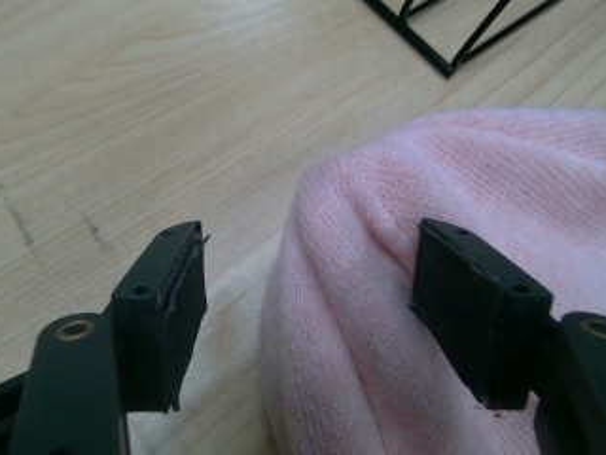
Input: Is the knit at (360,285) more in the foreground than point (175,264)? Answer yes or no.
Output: No
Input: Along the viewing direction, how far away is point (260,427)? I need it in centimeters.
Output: 12.7 cm
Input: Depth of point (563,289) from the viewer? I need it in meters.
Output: 0.130 m
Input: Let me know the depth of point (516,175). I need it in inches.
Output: 5.5 in
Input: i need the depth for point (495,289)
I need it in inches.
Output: 2.9 in
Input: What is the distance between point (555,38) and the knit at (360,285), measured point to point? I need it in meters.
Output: 0.163 m
